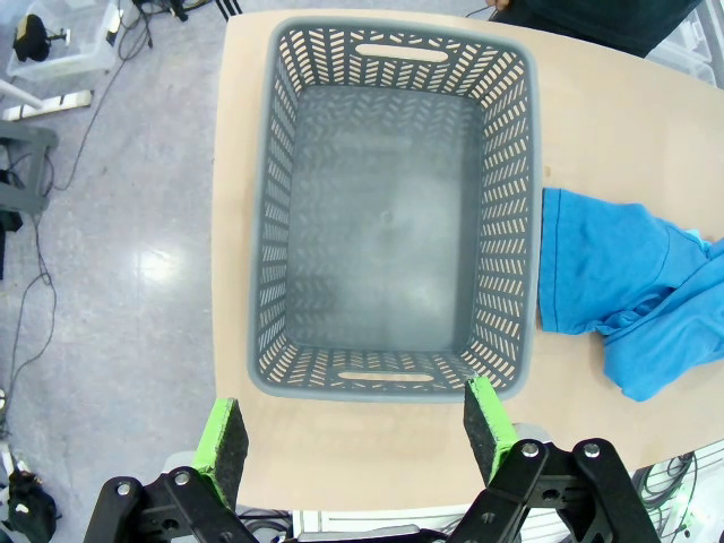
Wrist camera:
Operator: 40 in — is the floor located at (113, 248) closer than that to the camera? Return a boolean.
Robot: False
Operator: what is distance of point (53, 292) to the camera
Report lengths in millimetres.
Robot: 1265 mm.
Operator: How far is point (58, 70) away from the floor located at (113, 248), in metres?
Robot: 0.810 m.
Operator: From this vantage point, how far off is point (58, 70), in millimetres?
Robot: 1169 mm.
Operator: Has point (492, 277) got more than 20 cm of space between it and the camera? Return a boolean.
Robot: True
